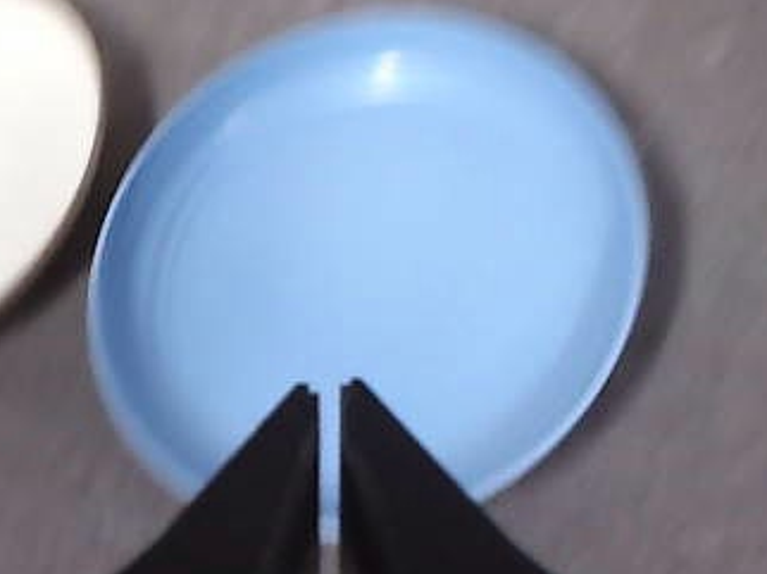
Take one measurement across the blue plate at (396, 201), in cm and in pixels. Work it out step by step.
Real span: about 19.9 cm
Edge pixels: (92, 340), (645, 195)
Span in pixels = sqrt((645 - 92)^2 + (340 - 195)^2) = 572 px
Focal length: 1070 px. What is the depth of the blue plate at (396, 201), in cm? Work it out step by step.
Distance = focal length * real span / span in pixels = 1070 * 19.9 / 572 = 37.2 cm
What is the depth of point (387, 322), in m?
0.379
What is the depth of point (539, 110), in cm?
39.3
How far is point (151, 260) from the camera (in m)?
0.415
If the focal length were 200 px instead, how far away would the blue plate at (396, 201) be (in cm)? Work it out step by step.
Distance = focal length * real span / span in pixels = 200 * 19.9 / 572 = 7.0 cm
